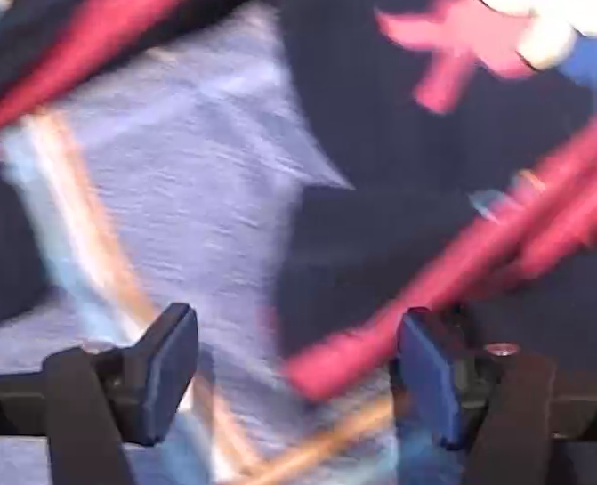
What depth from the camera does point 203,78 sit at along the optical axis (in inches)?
10.92

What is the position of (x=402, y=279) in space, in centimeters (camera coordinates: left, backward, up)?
(-3.4, -21.3, -1.2)

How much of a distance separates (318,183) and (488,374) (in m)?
0.157

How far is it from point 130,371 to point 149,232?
14.5cm

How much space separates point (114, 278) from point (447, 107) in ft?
0.459

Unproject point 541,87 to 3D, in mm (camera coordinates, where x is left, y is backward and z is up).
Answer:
(-95, -240, 58)

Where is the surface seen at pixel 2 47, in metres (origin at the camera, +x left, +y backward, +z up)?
(0.133, -0.265, 0.084)

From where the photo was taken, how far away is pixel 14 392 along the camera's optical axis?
3.49 inches

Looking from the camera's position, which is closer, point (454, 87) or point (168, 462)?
point (168, 462)

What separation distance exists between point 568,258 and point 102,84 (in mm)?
204

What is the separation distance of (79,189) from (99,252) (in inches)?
1.26

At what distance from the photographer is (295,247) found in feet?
0.761

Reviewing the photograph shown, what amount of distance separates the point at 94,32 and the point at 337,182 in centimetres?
12.4

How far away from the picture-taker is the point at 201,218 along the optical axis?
0.241 metres

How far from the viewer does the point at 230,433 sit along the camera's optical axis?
0.200m

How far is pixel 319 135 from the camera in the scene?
25.8 cm

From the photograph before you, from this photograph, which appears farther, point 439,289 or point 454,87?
point 454,87

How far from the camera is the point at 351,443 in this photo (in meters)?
0.196

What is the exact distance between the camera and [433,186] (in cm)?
23.7

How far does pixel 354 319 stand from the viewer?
20.9cm

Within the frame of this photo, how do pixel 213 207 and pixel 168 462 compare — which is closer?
pixel 168 462
